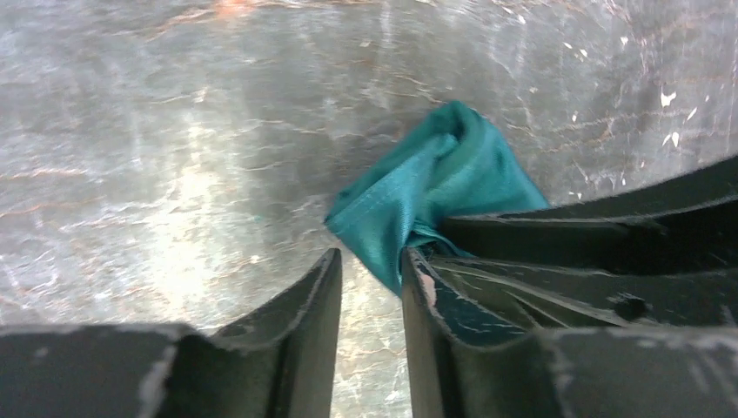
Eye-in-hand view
> how far sideways is the cloth at pixel (449,174) from the tool tip
(in m)
right: 0.034 m
> Give the along-axis distance from the fingertip plane to the cloth at pixel (449,174). (in m)
about 0.034 m
